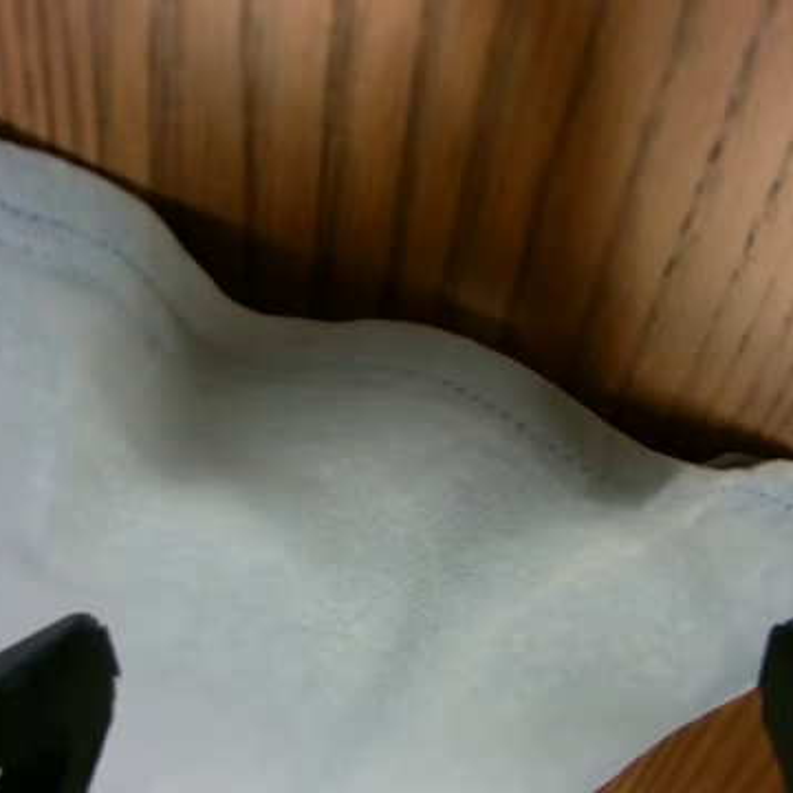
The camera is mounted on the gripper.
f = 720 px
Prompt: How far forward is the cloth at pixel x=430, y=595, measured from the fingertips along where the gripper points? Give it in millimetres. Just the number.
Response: 49

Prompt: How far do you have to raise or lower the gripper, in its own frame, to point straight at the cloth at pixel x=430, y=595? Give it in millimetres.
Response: 32 down

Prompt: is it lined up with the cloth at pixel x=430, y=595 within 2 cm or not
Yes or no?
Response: No.

